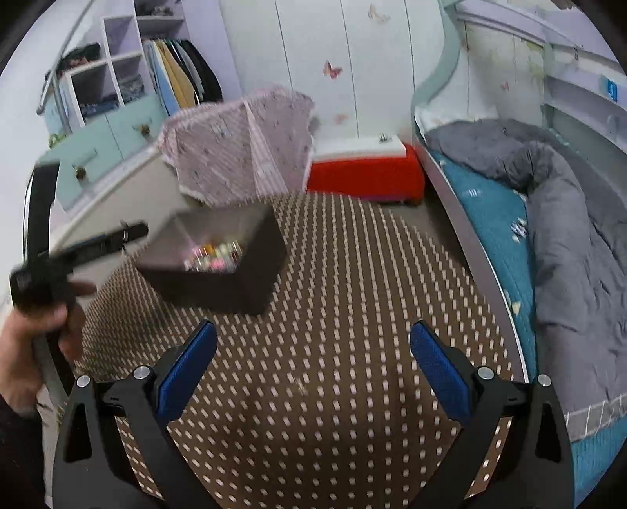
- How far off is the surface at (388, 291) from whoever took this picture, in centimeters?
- ~21.4 centimeters
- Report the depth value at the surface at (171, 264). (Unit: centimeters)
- ~25.9 centimeters
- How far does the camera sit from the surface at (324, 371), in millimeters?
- ~170 millimeters
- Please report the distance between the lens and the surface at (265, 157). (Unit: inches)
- ~34.7 inches
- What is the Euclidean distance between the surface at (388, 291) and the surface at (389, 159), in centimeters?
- ~121.9 centimeters
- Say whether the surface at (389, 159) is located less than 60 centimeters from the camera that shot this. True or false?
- false
